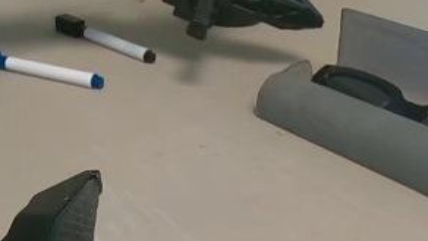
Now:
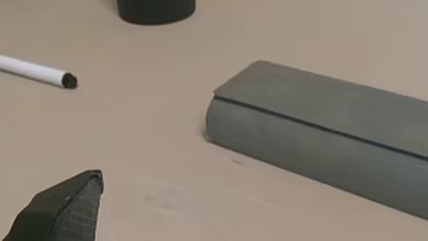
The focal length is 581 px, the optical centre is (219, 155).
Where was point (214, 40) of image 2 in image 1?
[276, 45]
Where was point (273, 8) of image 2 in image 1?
[331, 27]
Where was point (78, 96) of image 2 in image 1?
[156, 70]
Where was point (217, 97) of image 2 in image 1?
[271, 80]
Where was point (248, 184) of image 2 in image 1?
[285, 150]
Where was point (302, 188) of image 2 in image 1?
[329, 159]
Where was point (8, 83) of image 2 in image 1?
[99, 52]
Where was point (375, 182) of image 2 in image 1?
[388, 159]
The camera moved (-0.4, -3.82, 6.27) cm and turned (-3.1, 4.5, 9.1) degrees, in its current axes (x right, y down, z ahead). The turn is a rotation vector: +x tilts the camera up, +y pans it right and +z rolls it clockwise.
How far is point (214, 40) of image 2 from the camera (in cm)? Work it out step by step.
Same point in image 1: (276, 45)
Lens distortion: small
Without the rotation = (276, 45) rotated by (3.1, -4.5, -9.1) degrees = (210, 9)
Disparity in y = 9 - 40 = -31 px
Pixels from centre = 9 - 155 = -146 px
Depth = (focal length * move down - pixels from centre * move ahead) / disparity = (581 * (-3.82) - (-146) * 6.27) / (-31) = (-2219.42 - (-915.42)) / (-31) = -1304 / (-31) = 42.1 cm
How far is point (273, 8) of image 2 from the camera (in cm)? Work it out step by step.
Same point in image 1: (331, 27)
Lens distortion: small
Without the rotation = (331, 27) rotated by (3.1, -4.5, -9.1) degrees = (262, -17)
Disparity in y = -17 - 8 = -25 px
Pixels from centre = -17 - 155 = -172 px
Depth = (focal length * move down - pixels from centre * move ahead) / disparity = (581 * (-3.82) - (-172) * 6.27) / (-25) = (-2219.42 - (-1078.44)) / (-25) = -1140.98 / (-25) = 45.6 cm
